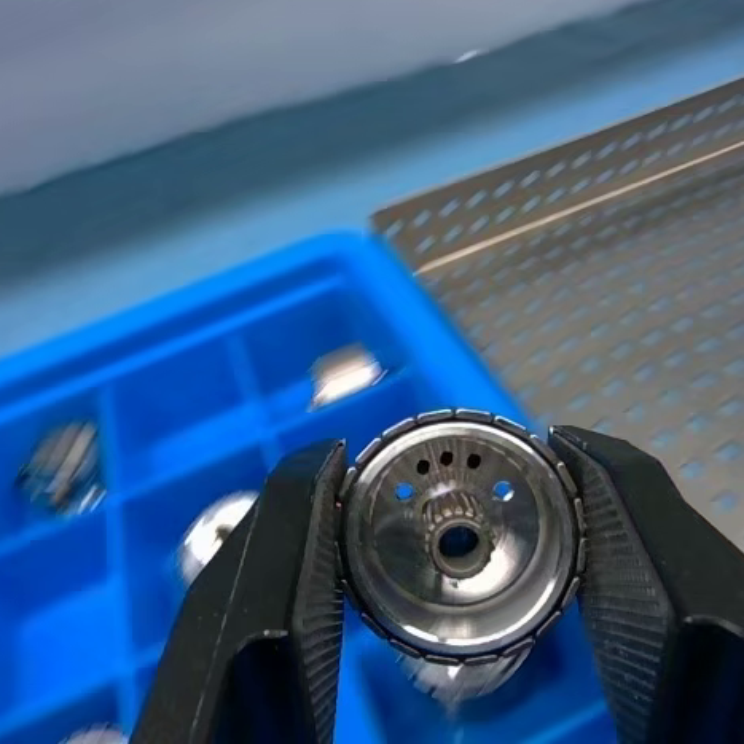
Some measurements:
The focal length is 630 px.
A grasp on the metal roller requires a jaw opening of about 37 mm.
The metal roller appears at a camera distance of 94 mm.
